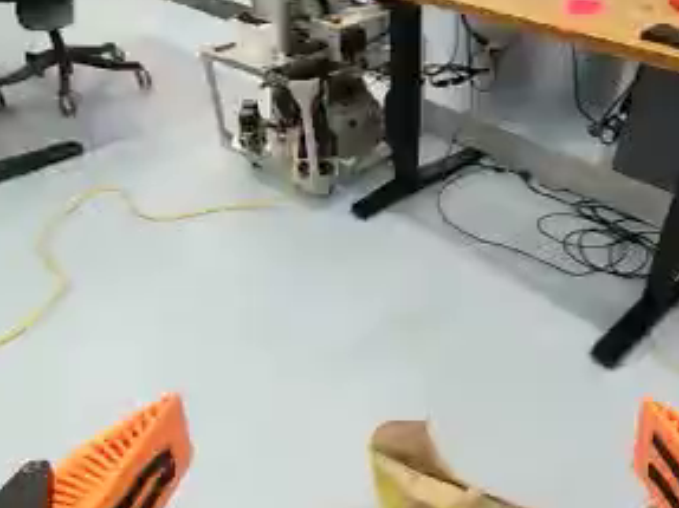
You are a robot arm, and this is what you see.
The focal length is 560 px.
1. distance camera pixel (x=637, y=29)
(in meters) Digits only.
0.96
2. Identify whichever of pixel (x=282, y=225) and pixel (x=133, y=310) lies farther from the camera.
pixel (x=282, y=225)
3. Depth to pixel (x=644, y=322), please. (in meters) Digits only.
1.28
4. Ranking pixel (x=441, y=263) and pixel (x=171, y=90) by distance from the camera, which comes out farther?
pixel (x=171, y=90)
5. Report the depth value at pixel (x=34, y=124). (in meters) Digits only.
2.55
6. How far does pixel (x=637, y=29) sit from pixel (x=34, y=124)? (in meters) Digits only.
2.39
